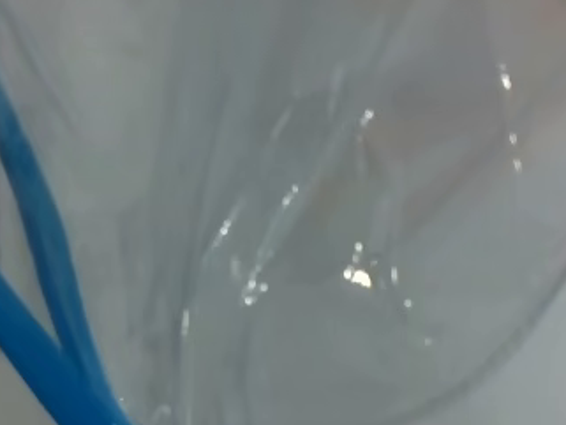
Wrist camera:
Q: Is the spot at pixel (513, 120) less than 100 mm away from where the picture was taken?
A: No
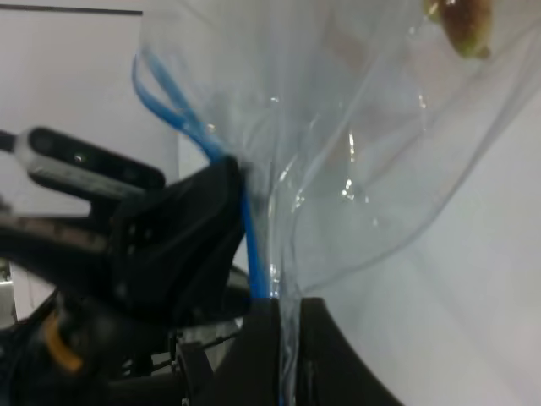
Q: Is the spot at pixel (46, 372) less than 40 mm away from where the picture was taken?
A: No
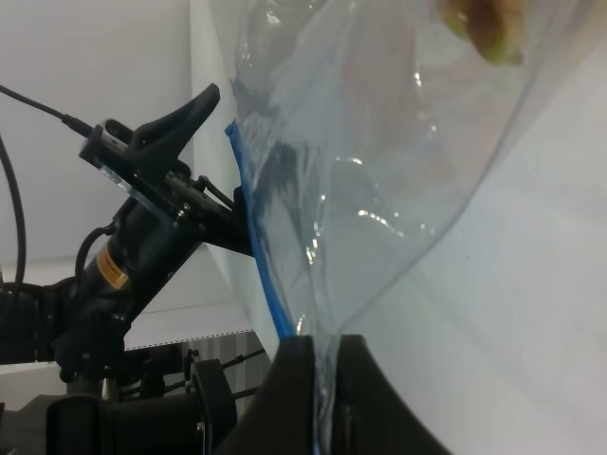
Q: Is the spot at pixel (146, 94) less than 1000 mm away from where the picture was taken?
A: Yes
